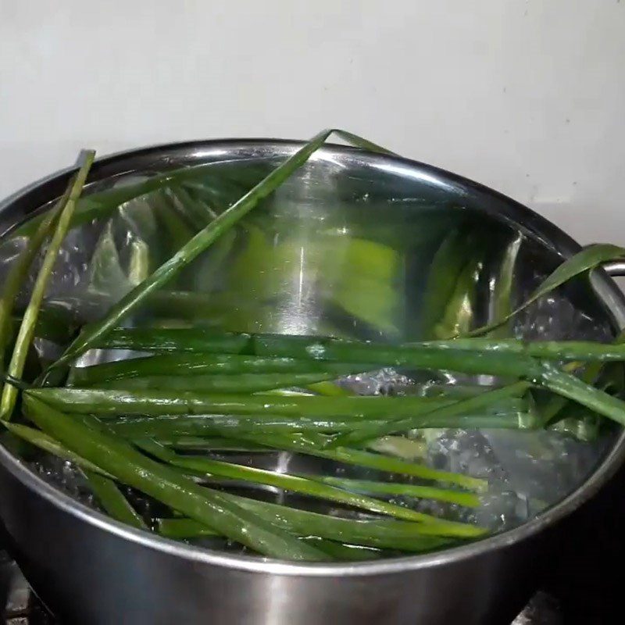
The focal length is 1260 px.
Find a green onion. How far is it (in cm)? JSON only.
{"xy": [200, 244], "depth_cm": 44.1}
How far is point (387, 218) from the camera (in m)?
0.504
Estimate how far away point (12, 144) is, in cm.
49.9
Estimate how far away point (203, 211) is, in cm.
49.4
